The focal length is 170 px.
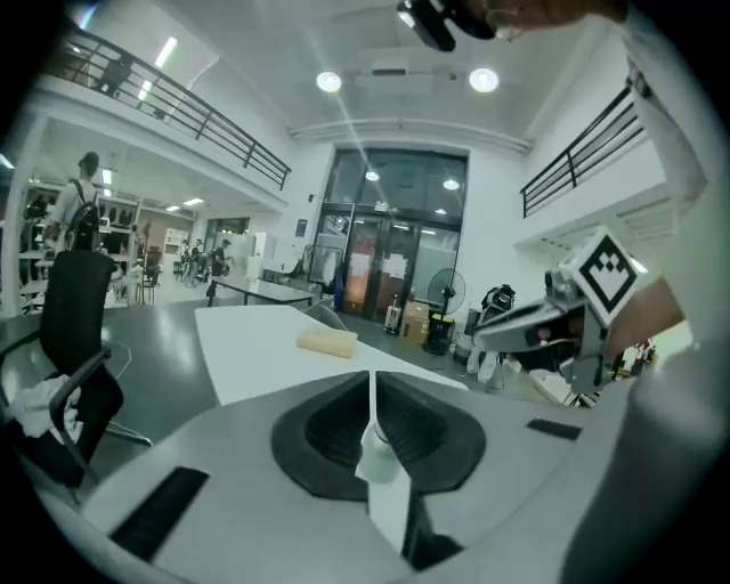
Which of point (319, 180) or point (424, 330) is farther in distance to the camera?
point (319, 180)

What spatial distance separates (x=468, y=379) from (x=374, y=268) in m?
2.741

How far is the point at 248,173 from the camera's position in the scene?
106.26 inches

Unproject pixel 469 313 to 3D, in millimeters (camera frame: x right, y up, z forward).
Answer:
(1871, -419, 2880)

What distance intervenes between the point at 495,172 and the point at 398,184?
2.232 m

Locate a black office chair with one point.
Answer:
(74, 341)

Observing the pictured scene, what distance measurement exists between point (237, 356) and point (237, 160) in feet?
13.794

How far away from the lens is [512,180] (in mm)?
2698

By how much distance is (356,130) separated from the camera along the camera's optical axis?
3372mm

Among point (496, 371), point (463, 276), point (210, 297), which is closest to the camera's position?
point (210, 297)

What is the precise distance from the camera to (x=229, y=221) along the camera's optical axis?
158.63 inches

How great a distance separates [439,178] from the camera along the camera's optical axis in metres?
3.427

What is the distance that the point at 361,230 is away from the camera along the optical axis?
12.590ft

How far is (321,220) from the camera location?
13.312 feet

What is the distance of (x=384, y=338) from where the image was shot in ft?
9.685

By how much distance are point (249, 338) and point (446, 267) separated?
3.673m

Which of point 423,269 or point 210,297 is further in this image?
point 423,269

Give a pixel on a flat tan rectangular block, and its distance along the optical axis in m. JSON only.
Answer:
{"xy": [326, 341], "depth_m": 0.614}

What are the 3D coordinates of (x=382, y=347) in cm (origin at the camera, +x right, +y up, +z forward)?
(23.5, -88.2, 257.3)
